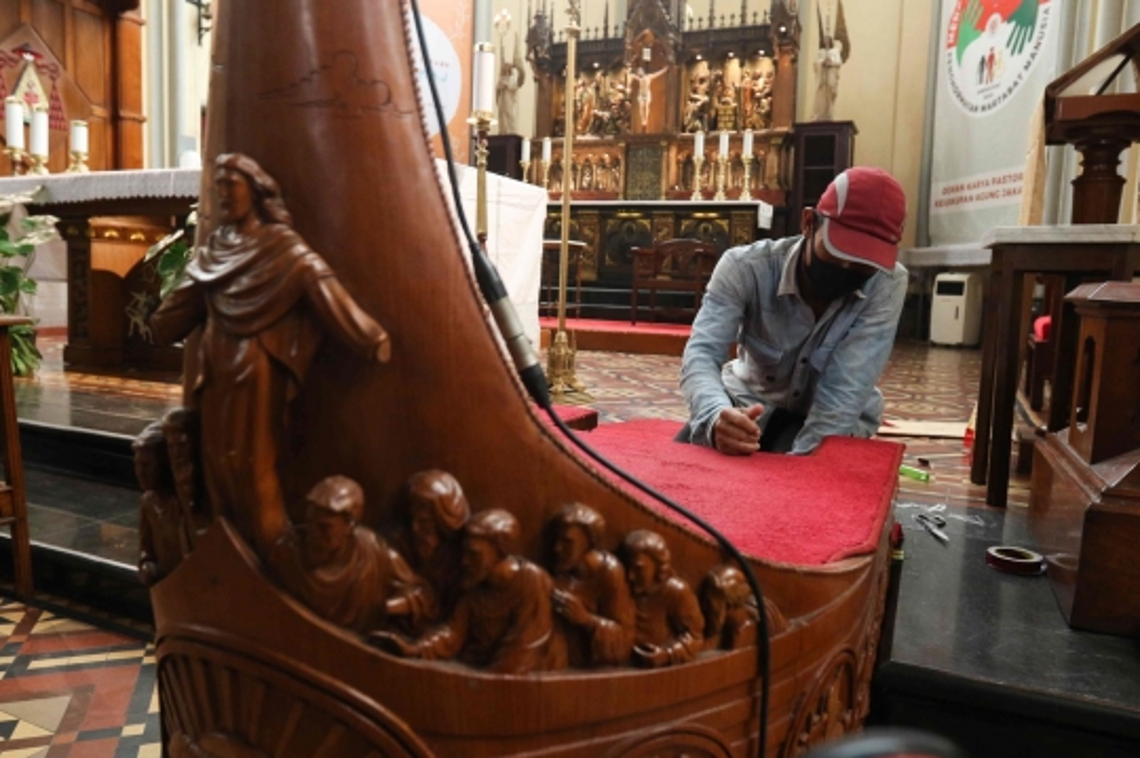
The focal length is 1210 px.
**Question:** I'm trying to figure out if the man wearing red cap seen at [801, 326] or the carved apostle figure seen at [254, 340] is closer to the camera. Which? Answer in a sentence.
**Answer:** Of the man wearing red cap seen at [801, 326] and the carved apostle figure seen at [254, 340], the shallower in depth is the carved apostle figure.

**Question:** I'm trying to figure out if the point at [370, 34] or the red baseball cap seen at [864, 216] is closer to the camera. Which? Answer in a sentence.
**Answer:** Of the point at [370, 34] and the red baseball cap seen at [864, 216], the shallower in depth is the point at [370, 34].

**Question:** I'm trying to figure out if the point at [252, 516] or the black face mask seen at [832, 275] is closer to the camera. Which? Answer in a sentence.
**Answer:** Of the point at [252, 516] and the black face mask seen at [832, 275], the shallower in depth is the point at [252, 516].

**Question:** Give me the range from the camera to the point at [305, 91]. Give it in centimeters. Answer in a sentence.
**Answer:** The estimated depth of the point at [305, 91] from the camera is 146.9 cm.

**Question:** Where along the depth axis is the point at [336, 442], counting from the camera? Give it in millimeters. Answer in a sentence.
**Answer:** The point at [336, 442] appears at a camera distance of 1487 mm.

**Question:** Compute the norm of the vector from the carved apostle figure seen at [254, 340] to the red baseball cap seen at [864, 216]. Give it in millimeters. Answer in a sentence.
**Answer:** The carved apostle figure seen at [254, 340] and the red baseball cap seen at [864, 216] are 1447 mm apart.

